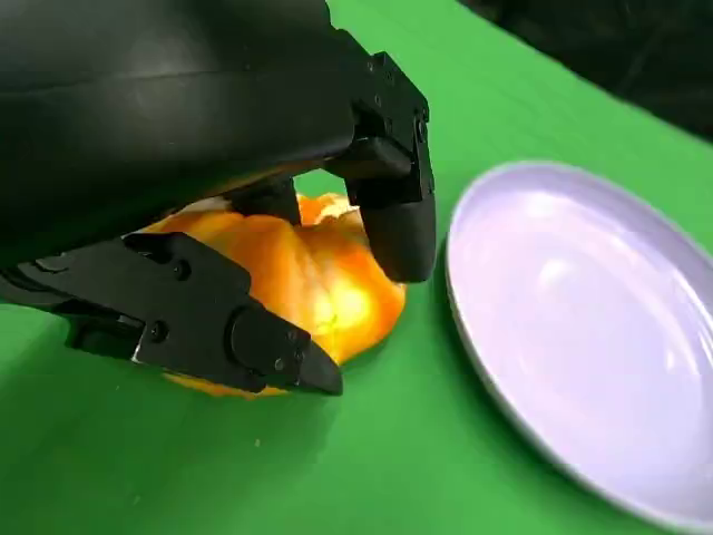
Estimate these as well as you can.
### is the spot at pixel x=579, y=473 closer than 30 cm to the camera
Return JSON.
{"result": true}

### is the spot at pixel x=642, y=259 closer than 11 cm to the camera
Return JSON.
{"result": false}

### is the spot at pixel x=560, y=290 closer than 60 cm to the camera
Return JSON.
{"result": true}

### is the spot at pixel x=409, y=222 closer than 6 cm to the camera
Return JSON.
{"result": false}

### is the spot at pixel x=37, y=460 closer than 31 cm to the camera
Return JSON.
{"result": true}

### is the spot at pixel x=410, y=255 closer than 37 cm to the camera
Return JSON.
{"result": true}

